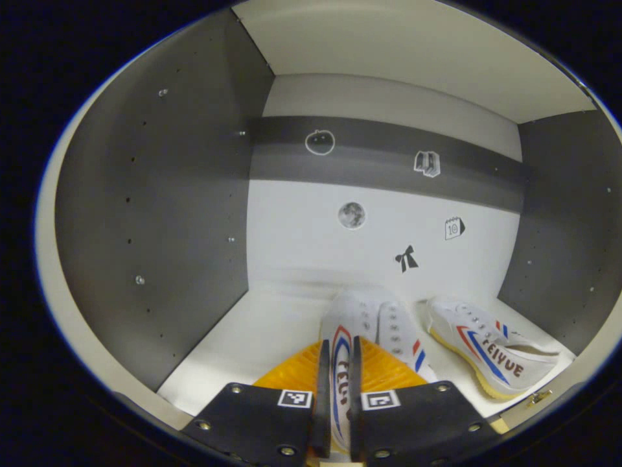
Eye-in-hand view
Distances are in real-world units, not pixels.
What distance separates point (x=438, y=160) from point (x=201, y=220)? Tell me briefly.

The estimated distance from point (x=201, y=220) to point (x=438, y=160) is 32.6 cm.

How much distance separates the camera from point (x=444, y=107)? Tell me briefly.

In camera coordinates, point (x=444, y=107) has a depth of 22.3 cm.

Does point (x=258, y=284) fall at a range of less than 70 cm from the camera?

Yes.

